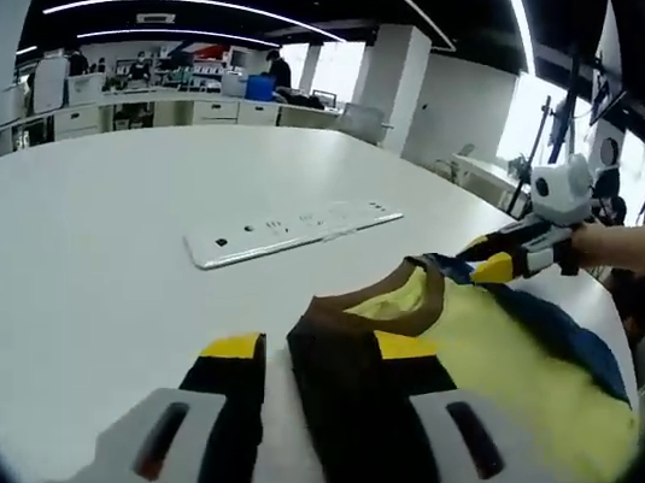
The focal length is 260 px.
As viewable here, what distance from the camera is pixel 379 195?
16.38 inches

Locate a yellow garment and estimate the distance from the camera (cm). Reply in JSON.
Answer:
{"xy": [496, 353], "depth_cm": 15.8}

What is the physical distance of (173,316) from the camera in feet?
0.457

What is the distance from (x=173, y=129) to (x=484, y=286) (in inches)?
29.30

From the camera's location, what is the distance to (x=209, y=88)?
4.292 m

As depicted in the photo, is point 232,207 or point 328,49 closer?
point 232,207

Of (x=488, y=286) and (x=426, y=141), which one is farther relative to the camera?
(x=426, y=141)

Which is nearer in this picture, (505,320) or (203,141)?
(505,320)

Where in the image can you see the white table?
[63,246]

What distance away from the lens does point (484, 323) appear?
0.188 m

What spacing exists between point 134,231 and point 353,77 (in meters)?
5.485

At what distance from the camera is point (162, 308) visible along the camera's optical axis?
141 millimetres

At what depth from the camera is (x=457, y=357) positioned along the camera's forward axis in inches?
6.03

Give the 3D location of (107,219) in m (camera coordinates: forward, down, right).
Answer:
(0.193, -0.019, -0.222)

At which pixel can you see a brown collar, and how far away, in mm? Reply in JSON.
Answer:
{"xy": [399, 300], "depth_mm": 197}

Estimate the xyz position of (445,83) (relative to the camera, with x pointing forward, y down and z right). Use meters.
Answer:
(3.820, -3.019, 2.435)

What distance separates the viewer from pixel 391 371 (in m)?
0.083

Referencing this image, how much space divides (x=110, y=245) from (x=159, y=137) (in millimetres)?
425

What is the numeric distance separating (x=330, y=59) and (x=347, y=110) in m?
3.450

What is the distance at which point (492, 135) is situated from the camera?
138.34 inches

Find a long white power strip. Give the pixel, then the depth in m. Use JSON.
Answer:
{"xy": [291, 231], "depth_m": 0.258}
